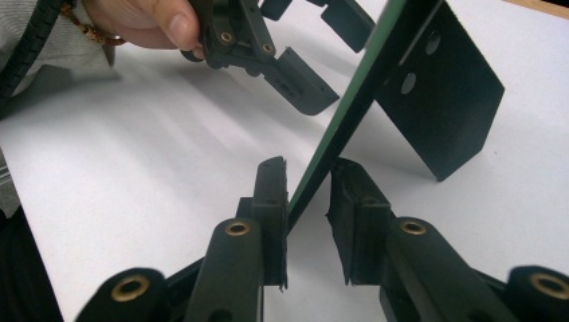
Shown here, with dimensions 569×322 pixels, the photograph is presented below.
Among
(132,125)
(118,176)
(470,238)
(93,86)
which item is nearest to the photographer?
(470,238)

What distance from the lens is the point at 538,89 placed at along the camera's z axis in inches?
9.51

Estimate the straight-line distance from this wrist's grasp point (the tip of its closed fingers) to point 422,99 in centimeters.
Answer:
7.5

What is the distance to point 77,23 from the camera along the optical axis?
221mm

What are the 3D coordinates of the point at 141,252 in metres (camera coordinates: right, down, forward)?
(-0.078, 0.050, 0.160)

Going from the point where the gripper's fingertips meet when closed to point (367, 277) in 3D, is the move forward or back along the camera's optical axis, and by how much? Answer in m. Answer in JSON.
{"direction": "back", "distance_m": 0.034}

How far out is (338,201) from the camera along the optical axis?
88 mm

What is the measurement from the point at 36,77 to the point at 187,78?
13.9 centimetres

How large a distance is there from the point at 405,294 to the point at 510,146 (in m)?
0.195

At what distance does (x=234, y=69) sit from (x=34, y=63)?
154 mm

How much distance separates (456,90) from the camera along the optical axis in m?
0.148

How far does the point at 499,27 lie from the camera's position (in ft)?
1.007

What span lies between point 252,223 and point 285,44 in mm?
258

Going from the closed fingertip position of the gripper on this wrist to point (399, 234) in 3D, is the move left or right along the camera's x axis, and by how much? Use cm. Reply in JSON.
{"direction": "right", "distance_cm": 1.8}

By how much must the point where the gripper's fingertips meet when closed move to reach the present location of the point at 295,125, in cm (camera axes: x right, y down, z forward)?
(0.1, -3.6, 10.8)

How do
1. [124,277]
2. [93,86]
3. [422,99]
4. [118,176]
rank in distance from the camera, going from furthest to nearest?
1. [93,86]
2. [118,176]
3. [422,99]
4. [124,277]

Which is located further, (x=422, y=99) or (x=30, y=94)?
(x=30, y=94)

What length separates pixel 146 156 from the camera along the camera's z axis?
0.204 metres

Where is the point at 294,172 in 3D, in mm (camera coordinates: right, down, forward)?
(7, 7, 193)

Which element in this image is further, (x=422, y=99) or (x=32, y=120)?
(x=32, y=120)

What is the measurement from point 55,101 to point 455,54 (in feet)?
0.957

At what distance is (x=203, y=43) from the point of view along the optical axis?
0.642ft

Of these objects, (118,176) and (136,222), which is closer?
(136,222)

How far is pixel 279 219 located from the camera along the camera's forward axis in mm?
76

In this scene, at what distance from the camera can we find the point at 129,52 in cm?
28.7

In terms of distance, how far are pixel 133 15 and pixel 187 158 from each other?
10.9 cm

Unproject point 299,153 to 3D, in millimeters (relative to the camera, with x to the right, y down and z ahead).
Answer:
(12, -6, 203)
